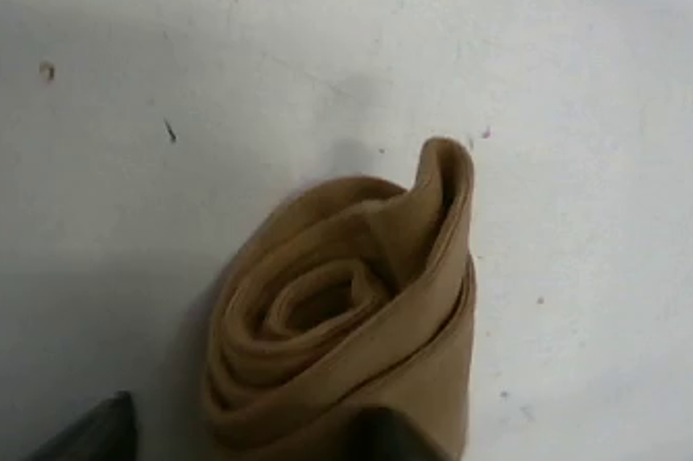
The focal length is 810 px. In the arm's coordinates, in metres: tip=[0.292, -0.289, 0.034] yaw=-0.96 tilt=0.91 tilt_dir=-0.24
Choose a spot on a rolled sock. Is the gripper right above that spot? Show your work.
Rolled sock: at (338, 321)
Going straight down, the gripper lands at: (252, 421)
Error right in the image: about 0.015 m
Error up in the image: about 0.018 m
Image right, in the arm's axes = (cos(yaw), sin(yaw)) = (cos(-0.96), sin(-0.96)) = (0.574, -0.819)
Image up, in the arm's axes = (-sin(yaw), cos(yaw)) = (0.819, 0.574)
Move = error right * image right + error up * image up = 0.015 * (0.574, -0.819) + 0.018 * (0.819, 0.574) = (0.023, -0.002) m
New position = tip + move = (0.292, -0.289) + (0.023, -0.002) = (0.315, -0.291) m
Distance to move = sqrt(0.023^2 + (-0.002)^2) = 0.023 m
Lined up (within 0.02 m)? 0.023 >= 0.02, so no
